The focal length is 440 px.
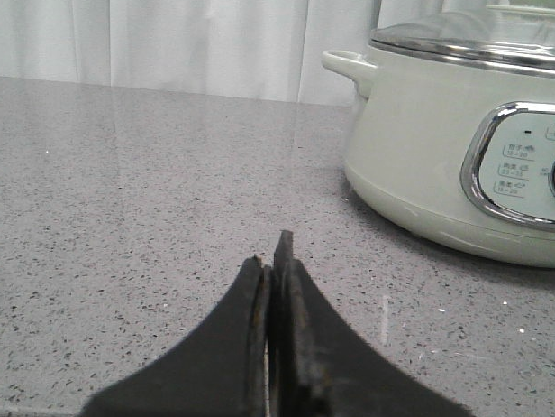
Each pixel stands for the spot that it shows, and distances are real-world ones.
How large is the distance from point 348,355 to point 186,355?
0.025 m

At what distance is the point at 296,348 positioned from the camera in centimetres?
7.4

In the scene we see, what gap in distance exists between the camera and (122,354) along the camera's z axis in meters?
0.209

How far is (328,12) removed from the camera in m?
0.700

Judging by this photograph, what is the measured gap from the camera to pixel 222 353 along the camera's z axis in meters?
0.069

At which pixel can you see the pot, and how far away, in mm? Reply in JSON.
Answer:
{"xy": [421, 156], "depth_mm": 290}

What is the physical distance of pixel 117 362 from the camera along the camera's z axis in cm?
20.4

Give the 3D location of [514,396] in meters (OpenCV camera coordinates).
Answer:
(0.107, 0.084, 0.204)

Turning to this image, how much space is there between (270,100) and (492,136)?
535mm

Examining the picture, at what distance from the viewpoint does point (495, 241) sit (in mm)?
281

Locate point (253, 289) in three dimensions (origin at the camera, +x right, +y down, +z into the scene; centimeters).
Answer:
(-0.5, 1.8, 9.8)

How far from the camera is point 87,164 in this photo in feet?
1.372

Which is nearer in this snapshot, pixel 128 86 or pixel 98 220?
pixel 98 220

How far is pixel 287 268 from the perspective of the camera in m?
0.109

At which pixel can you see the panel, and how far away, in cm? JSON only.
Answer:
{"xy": [520, 166], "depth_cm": 25.4}

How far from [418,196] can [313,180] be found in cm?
14.6

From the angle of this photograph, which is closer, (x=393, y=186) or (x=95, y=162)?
(x=393, y=186)

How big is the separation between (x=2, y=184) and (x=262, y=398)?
36.7 centimetres

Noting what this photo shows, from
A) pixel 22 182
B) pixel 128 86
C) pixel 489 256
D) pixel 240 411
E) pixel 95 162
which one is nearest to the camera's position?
pixel 240 411
